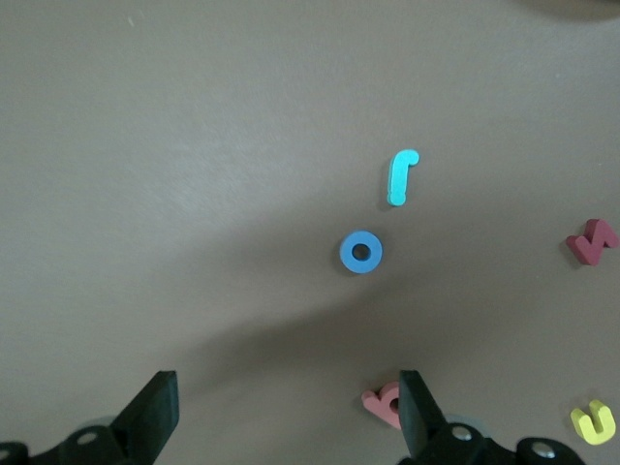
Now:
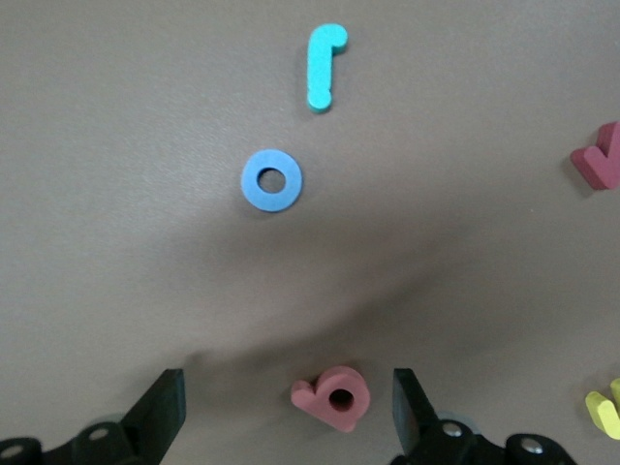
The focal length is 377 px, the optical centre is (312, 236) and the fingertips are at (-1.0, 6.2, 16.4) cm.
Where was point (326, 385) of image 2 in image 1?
[388, 395]
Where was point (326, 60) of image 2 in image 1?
[404, 174]
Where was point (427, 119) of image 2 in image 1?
[468, 212]
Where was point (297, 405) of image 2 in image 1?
[369, 409]
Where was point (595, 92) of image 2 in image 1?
[585, 197]
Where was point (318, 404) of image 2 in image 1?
[383, 409]
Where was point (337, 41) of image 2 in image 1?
[412, 161]
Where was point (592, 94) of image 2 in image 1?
[583, 198]
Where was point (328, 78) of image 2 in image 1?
[405, 186]
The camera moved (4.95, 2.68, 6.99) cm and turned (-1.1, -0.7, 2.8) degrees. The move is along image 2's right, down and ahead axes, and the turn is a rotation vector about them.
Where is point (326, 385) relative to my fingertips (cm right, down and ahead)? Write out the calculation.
Same point in image 1: (388, 395)
Lens distortion: small
Corrected for the turn = (388, 395) rotated by (1.1, 0.7, -2.8) degrees = (400, 383)
Parallax in x = 400 − 326 = 74 px
Pixels from centre = 400 − 312 = 88 px
Depth = (focal length × move right − pixels from centre × move ahead) / parallax = (377 × 4.95 − 88 × 6.99) / 74 = (1866.15 − 615.12) / 74 = 1251.03 / 74 = 16.9 cm
Right of the camera = (x − centre x) × depth / focal length = (326 − 312) × 16.9 / 377 = 0.6 cm
Down from the camera = (y − centre y) × depth / focal length = (385 − 236) × 16.9 / 377 = 6.7 cm
From the fingertips = (right, down, depth) − fingertips = (0.6, 6.7, 16.9) − (-1.0, 6.2, 16.4) = (1.6, 0.5, 0.5) cm
Would closing now pinch that exact spot? maybe
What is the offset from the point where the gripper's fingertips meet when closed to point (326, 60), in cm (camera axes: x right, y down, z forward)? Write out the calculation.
Same point in image 1: (404, 174)
Lens distortion: small
Corrected for the turn = (404, 174) rotated by (1.1, 0.7, -2.8) degrees = (406, 162)
Parallax in y = 162 − 60 = 102 px
Pixels from centre = 162 − 236 = -74 px
Depth = (focal length × move down − pixels from centre × move ahead) / parallax = (377 × 2.68 − (-74) × 6.99) / 102 = (1010.36 − (-517.26)) / 102 = 1527.62 / 102 = 15.0 cm
Right of the camera = (x − centre x) × depth / focal length = (326 − 312) × 15.0 / 377 = 0.6 cm
Down from the camera = (y − centre y) × depth / focal length = (60 − 236) × 15.0 / 377 = -7.0 cm
From the fingertips = (right, down, depth) − fingertips = (0.6, -7.0, 15.0) − (-1.0, 6.2, 16.4) = (1.6, -13.2, -1.4) cm
Would closing now pinch that exact spot? no
